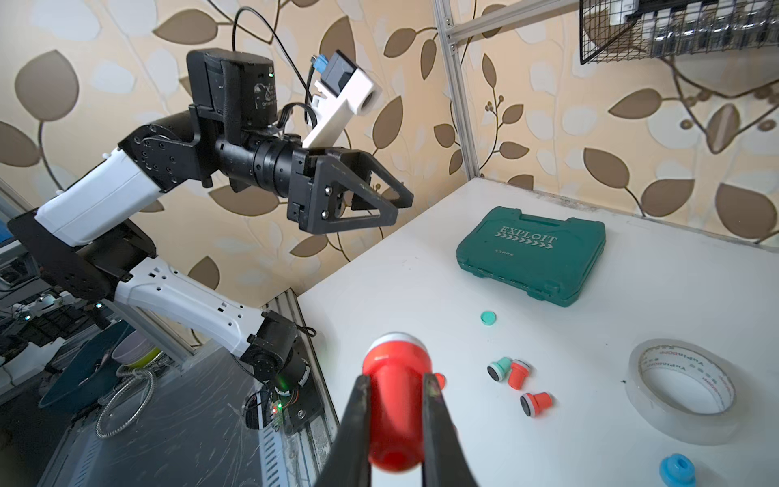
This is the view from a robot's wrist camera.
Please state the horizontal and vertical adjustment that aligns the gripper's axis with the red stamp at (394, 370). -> 0.1 cm left, 0.7 cm up
